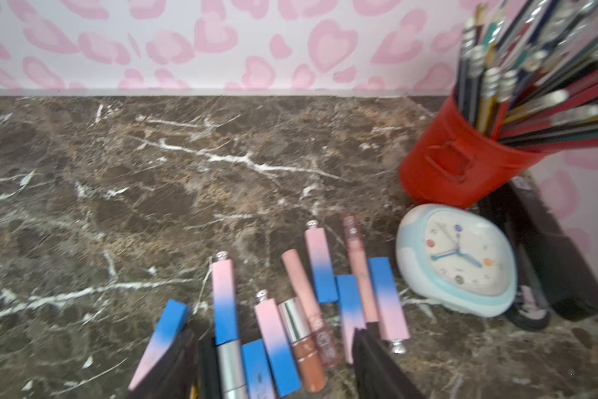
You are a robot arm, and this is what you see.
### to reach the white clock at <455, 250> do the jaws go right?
yes

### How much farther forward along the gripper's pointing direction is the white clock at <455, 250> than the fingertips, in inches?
approx. 5 inches

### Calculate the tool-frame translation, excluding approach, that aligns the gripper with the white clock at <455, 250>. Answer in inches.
right 7 inches, down 3 inches

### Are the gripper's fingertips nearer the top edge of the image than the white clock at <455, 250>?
no

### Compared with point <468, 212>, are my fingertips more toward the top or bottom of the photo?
bottom

